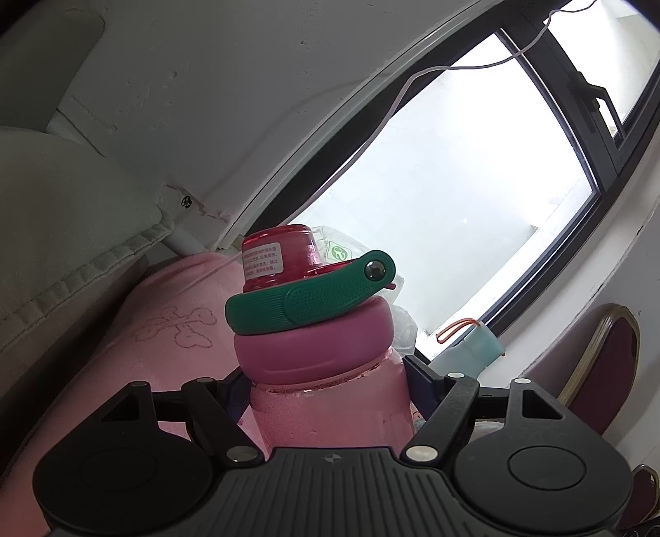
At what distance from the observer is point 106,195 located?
7.17 inches

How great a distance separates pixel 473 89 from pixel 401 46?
0.276 m

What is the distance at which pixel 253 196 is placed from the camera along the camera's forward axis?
12.41 inches

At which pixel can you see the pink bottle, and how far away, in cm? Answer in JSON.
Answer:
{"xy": [330, 405], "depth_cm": 10.3}

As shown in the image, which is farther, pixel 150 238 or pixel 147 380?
pixel 150 238

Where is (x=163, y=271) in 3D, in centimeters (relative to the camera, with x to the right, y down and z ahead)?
(-17.9, -2.0, 28.9)

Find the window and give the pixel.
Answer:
(454,186)

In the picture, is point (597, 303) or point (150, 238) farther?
point (597, 303)

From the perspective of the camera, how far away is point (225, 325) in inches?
9.53

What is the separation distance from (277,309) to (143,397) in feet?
0.171

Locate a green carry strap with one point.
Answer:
(305,304)

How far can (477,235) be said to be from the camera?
54.1cm

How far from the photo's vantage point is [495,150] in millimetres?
470

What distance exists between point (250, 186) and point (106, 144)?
0.205 m

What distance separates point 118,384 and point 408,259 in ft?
1.672

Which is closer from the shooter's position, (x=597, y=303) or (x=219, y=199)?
(x=219, y=199)

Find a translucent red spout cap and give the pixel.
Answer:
(279, 258)

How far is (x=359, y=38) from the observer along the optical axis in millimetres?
246

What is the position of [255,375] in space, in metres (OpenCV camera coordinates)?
(-0.029, 0.032, 0.108)

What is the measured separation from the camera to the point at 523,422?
0.062 m

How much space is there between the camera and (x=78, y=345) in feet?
0.545
